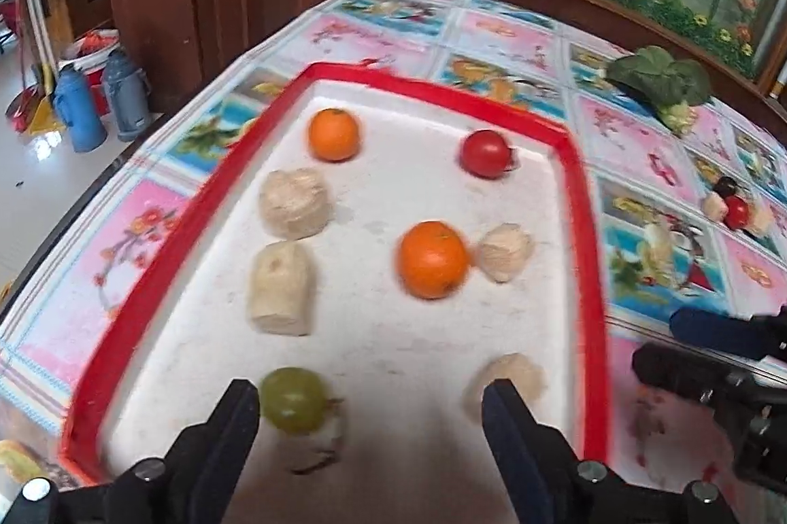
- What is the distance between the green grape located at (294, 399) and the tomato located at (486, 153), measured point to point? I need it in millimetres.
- 185 mm
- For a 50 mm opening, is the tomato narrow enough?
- yes
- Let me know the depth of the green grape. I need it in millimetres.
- 143 mm
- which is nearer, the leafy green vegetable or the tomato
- the tomato
